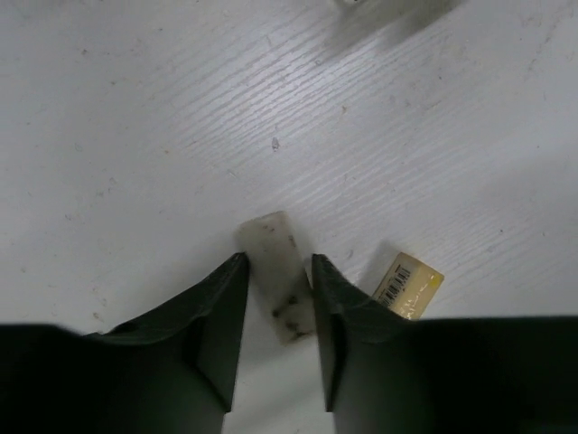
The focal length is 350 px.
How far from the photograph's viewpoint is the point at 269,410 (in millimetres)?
161

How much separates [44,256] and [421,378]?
0.16 m

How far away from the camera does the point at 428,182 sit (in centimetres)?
15.5

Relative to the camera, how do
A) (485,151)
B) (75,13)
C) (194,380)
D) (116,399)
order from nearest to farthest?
(116,399) → (194,380) → (75,13) → (485,151)

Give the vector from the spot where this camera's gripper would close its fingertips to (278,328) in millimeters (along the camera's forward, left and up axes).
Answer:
(5, 0, -30)

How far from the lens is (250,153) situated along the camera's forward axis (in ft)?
0.48

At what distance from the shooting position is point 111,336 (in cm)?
6.9

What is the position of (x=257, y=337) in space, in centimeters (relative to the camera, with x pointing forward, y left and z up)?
(15.6, 1.5, -5.1)

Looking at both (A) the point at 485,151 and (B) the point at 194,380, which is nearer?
(B) the point at 194,380

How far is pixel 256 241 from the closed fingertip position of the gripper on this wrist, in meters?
0.01

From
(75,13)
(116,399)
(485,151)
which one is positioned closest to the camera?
(116,399)

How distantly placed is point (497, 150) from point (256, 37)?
4.52 inches

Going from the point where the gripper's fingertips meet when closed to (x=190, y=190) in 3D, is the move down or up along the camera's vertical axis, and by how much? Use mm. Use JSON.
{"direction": "up", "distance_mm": 29}

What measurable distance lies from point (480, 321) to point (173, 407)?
0.06 metres

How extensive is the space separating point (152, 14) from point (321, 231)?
110 mm

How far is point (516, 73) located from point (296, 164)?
104mm

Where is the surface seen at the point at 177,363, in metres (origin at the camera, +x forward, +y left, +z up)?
(0.066, 0.021, -0.026)

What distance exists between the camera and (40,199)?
142 mm

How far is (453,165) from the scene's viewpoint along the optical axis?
15.5cm

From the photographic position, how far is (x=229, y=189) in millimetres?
148

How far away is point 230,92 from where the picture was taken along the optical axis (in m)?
0.14

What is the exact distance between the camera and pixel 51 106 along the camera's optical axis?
13.8 cm

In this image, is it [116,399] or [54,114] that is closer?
[116,399]

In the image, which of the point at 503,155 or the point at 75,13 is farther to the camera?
the point at 503,155

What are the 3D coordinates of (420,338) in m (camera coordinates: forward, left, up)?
(0.038, -0.014, -0.013)

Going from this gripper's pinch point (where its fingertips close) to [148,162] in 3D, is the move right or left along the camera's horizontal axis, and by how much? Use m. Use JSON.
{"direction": "left", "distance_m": 0.053}

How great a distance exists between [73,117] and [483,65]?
172mm
